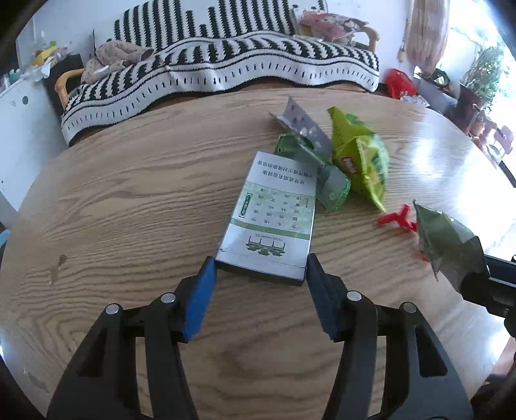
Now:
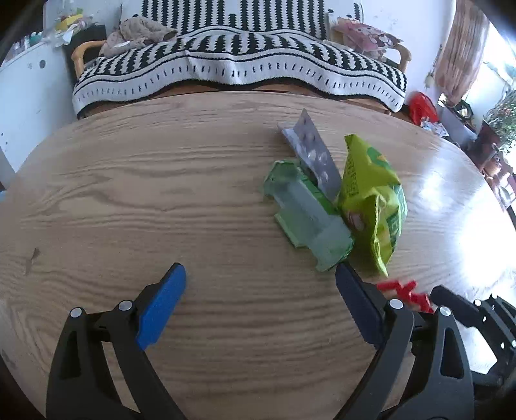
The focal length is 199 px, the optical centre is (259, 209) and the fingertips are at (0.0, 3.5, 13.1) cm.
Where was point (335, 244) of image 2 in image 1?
[335, 185]
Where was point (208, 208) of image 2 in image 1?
[228, 182]
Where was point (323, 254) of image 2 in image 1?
[328, 197]
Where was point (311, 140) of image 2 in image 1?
[300, 121]
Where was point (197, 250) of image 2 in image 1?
[225, 215]
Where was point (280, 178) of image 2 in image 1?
[285, 149]
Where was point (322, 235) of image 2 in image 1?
[325, 184]
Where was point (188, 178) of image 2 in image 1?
[205, 164]
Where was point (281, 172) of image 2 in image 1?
[285, 144]
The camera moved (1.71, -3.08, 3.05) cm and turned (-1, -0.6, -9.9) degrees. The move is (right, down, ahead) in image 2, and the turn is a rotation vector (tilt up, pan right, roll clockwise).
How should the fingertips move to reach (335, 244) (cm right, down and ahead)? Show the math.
Match in image 1: (335, 185)
Lens distortion: small
With the camera's turn undone = (335, 185) rotated by (1, 0.6, 9.9) degrees = (341, 195)
Disparity in y = 195 - 244 = -49 px
Pixels from centre = 195 - 209 = -14 px
Depth = (focal length * move down - pixels from centre * move ahead) / disparity = (199 * (-3.08) - (-14) * 3.05) / (-49) = (-612.92 - (-42.7)) / (-49) = -570.22 / (-49) = 11.6 cm
Right of the camera: about 4.8 cm
Down from the camera: about 2.1 cm
Offset = (right, down, depth) - fingertips = (4.8, 2.1, 11.6) - (0.0, 3.5, 13.1) = (4.8, -1.4, -1.5) cm
Would closing now pinch that exact spot? maybe
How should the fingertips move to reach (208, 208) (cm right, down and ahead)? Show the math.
Match in image 1: (228, 182)
Lens distortion: small
With the camera's turn undone = (228, 182) rotated by (1, 0.6, 9.9) degrees = (235, 174)
Disparity in y = 174 - 208 = -34 px
Pixels from centre = 174 - 209 = -35 px
Depth = (focal length * move down - pixels from centre * move ahead) / disparity = (199 * (-3.08) - (-35) * 3.05) / (-34) = (-612.92 - (-106.75)) / (-34) = -506.17 / (-34) = 14.9 cm
Right of the camera = (x - centre x) * depth / focal length = (208 - 259) * 14.9 / 199 = -3.8 cm
Down from the camera = (y - centre y) * depth / focal length = (208 - 209) * 14.9 / 199 = -0.1 cm
Offset = (right, down, depth) - fingertips = (-3.8, -0.1, 14.9) - (0.0, 3.5, 13.1) = (-3.8, -3.6, 1.8) cm
Would closing now pinch that exact spot? no
